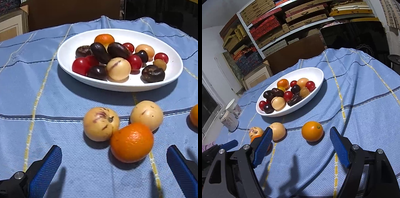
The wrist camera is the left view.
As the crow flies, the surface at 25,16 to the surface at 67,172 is 1.291 m.
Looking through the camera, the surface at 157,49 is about 0.310 m away.
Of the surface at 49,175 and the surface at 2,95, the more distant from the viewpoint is the surface at 2,95.
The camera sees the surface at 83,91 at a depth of 0.226 m.
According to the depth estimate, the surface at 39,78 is 0.256 m from the camera.
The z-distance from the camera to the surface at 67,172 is 0.137 m.
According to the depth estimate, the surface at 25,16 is 0.932 m from the camera.
